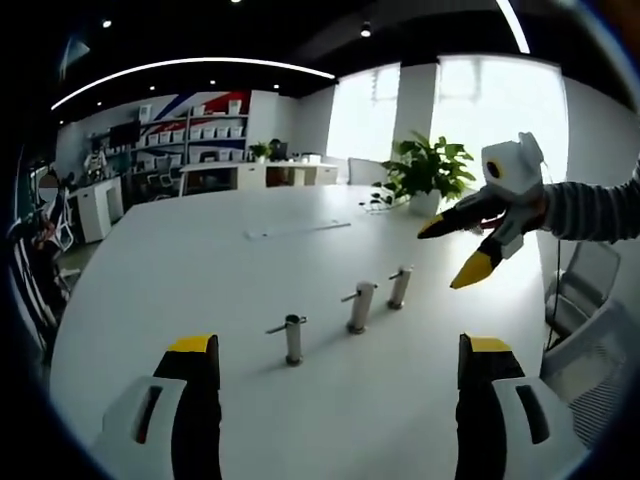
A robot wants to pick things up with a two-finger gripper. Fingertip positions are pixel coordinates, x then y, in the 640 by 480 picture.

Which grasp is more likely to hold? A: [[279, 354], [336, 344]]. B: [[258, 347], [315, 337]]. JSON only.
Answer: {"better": "B", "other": "finger_hits_object"}

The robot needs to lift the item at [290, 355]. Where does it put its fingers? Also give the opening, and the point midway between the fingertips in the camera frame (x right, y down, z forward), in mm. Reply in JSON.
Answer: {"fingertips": [[272, 325], [311, 360]], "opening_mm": 57, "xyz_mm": [-41, 92, 183]}

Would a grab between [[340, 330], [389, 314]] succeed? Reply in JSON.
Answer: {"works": false, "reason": "slips"}

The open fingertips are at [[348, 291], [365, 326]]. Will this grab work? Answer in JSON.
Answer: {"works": true}

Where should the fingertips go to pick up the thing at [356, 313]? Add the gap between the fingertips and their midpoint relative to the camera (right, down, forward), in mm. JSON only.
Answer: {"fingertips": [[351, 291], [368, 326]], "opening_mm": 62, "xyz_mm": [29, 72, 238]}

